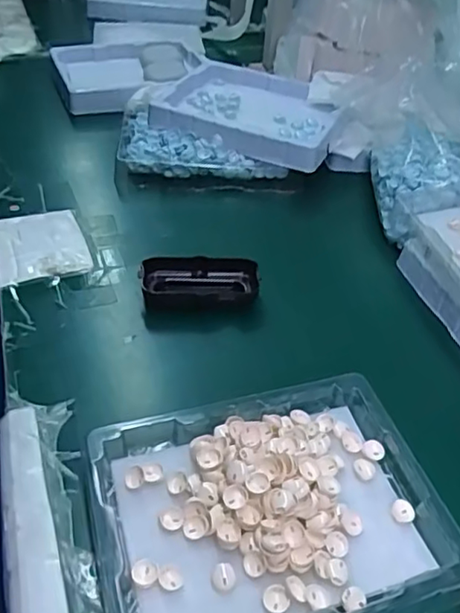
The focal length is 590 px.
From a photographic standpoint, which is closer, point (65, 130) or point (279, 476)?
point (279, 476)

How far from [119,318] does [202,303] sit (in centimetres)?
7.7

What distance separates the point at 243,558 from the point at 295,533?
0.116 ft

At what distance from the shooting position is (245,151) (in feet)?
2.257

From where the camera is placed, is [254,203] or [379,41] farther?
[379,41]

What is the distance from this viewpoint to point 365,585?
0.359m

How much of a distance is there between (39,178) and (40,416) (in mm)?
340

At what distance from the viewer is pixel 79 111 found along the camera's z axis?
0.826 meters

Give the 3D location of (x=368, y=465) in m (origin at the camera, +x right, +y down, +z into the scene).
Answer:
(0.099, 0.114, 0.421)

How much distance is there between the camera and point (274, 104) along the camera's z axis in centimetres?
75.8

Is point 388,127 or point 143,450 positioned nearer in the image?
point 143,450

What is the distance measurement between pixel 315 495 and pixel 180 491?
90 millimetres

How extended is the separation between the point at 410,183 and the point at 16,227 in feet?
1.369

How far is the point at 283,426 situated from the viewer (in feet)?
1.410

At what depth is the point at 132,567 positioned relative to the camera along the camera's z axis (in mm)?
354

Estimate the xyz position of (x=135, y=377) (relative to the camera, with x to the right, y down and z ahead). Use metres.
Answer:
(-0.078, 0.059, 0.493)

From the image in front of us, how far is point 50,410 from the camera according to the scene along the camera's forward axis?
45.6 centimetres

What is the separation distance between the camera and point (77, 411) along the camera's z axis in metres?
0.462

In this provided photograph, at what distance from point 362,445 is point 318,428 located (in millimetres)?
34

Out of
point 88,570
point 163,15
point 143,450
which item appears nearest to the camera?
point 88,570

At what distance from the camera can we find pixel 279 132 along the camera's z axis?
27.52 inches

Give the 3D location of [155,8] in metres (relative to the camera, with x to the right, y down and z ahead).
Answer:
(-0.144, -0.575, 1.145)

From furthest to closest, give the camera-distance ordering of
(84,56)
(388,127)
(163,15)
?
(163,15) → (84,56) → (388,127)
